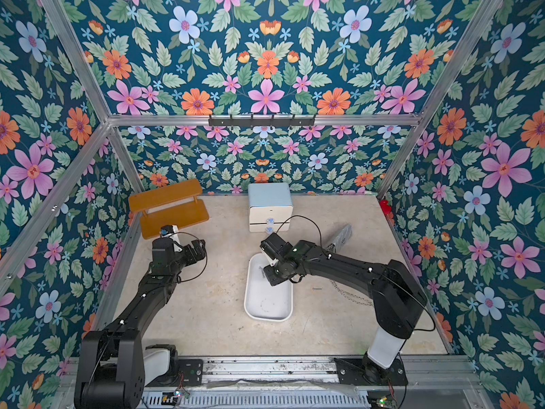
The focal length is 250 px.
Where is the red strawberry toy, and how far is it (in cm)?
(386, 208), 119.5 cm
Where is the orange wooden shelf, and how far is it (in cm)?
(196, 212), 116.1 cm
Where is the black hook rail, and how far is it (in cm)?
(231, 121), 93.3 cm
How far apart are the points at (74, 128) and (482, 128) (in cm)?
124.7
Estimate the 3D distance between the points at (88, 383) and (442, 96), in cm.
124.9
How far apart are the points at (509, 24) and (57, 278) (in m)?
1.427
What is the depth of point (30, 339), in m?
0.651
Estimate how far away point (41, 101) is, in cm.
67.9
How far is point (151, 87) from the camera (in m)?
0.870
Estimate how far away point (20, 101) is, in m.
0.622
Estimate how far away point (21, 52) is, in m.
0.621
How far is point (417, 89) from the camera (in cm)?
87.7
